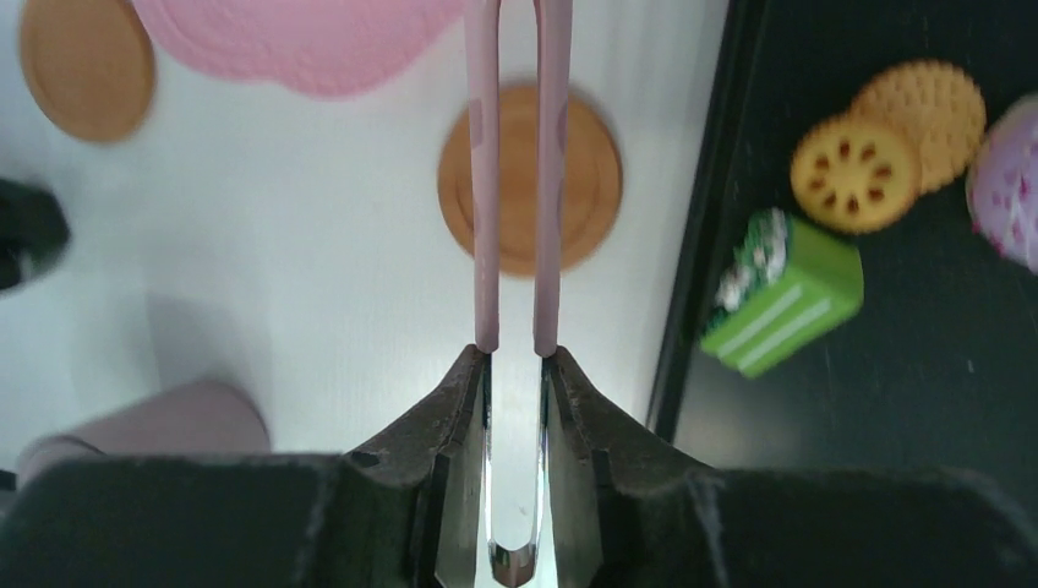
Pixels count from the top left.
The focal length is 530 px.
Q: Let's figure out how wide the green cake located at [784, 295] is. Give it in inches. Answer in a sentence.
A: From the image, the width of the green cake located at [784, 295] is estimated at 2 inches.
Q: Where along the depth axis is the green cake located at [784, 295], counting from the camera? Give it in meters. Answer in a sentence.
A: The camera is separated from the green cake located at [784, 295] by 0.20 meters.
